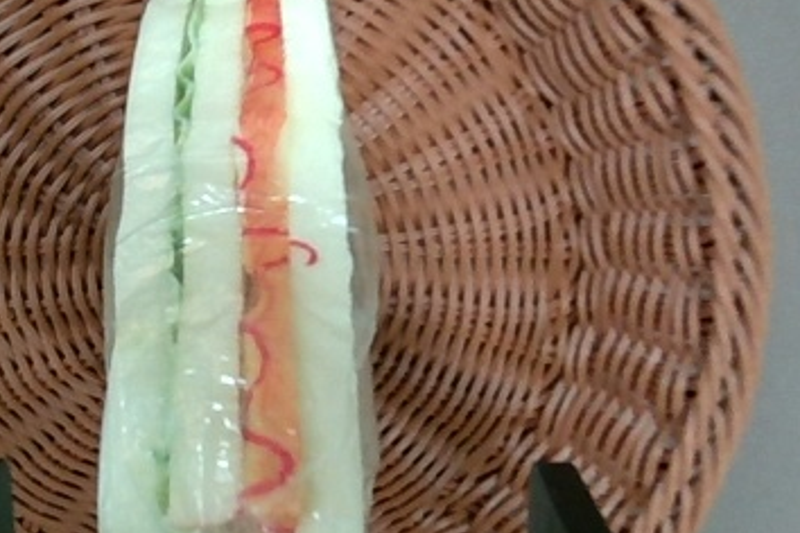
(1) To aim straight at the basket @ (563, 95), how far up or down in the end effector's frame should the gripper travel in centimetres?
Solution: up 6.5 centimeters
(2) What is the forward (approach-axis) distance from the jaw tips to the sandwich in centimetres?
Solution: 1.0 centimeters
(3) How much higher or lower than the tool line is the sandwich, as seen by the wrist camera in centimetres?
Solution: up 2.7 centimeters
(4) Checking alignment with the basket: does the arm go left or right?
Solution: right
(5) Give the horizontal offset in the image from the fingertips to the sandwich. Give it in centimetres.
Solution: left 0.8 centimeters
